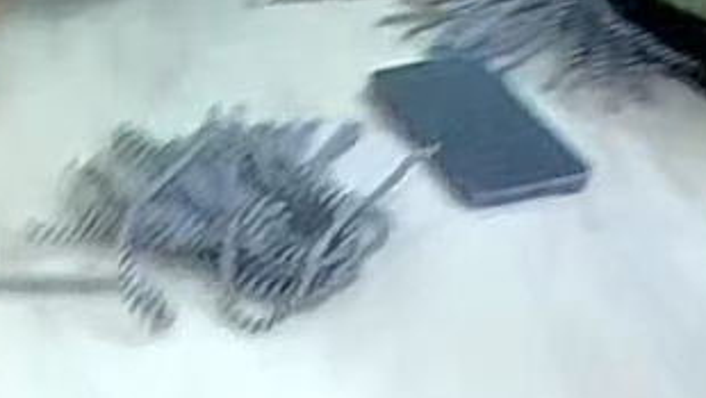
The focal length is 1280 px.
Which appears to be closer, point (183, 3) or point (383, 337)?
point (383, 337)

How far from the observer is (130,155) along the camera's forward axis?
64.9 centimetres

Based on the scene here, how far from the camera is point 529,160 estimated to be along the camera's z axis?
66.8cm

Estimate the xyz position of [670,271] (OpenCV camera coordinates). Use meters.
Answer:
(0.147, 0.034, 0.596)

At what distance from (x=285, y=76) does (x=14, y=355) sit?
0.319 meters

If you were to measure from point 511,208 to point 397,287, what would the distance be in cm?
9.1

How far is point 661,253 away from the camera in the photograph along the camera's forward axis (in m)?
0.606

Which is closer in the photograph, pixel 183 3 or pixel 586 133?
pixel 586 133

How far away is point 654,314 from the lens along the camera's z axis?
1.872ft

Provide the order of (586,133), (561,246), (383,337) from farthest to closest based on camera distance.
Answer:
1. (586,133)
2. (561,246)
3. (383,337)

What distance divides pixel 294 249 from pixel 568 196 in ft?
0.491

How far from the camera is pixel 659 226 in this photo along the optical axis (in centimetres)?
62.7

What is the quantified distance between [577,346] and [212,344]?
15.8 centimetres

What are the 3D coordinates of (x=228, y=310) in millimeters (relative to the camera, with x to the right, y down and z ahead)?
(-55, 49, 560)

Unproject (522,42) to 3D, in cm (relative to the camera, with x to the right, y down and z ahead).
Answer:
(10.3, -9.5, 78.9)

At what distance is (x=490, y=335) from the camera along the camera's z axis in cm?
55.8

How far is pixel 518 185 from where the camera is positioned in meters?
0.652

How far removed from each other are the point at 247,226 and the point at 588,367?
0.556ft

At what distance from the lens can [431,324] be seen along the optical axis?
56.0 cm

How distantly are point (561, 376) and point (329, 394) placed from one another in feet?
0.327

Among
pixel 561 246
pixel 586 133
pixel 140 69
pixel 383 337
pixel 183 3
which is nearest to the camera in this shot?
pixel 383 337

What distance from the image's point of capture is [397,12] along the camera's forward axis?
0.844 m

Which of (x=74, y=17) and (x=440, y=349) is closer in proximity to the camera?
(x=440, y=349)
